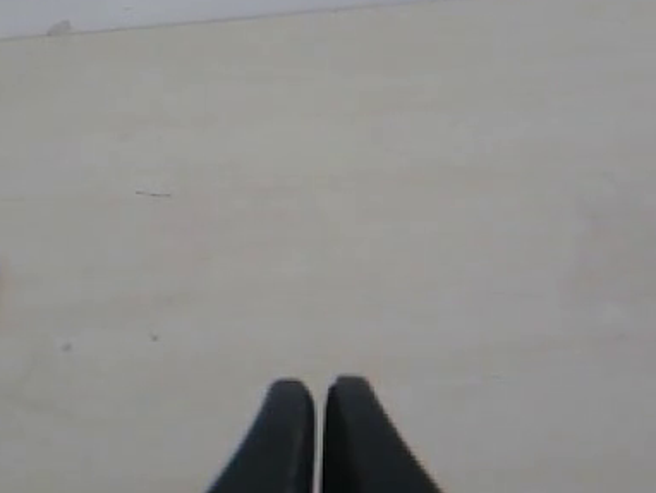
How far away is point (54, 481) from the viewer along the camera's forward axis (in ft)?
1.060

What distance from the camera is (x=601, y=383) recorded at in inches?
13.13

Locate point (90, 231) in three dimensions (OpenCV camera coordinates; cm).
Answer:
(-12.6, -0.8, 44.9)

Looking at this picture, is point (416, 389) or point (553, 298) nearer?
point (416, 389)

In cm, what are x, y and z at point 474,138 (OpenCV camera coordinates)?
(8.4, -6.2, 48.5)

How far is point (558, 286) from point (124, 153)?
0.890 ft

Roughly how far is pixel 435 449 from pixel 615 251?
141mm

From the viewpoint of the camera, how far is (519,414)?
326 millimetres

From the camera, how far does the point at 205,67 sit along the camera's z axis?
59.4 centimetres

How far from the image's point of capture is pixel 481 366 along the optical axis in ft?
1.136

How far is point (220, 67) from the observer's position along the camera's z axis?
1.939 ft

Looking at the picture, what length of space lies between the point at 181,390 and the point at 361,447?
0.267 metres

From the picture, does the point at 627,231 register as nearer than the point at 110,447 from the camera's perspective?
No

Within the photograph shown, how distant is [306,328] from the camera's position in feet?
1.228

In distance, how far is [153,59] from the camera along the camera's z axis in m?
0.613

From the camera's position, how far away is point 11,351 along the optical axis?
0.382m

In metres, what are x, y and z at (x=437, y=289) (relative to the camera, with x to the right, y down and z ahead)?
(0.050, 0.019, 0.386)

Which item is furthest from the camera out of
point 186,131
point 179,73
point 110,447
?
point 179,73

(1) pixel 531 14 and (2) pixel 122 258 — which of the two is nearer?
(2) pixel 122 258

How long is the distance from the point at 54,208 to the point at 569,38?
1.155 ft

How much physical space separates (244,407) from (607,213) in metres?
0.203

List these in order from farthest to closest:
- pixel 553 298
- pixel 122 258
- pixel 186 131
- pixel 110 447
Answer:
pixel 186 131
pixel 122 258
pixel 553 298
pixel 110 447

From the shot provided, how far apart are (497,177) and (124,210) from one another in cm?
20.2
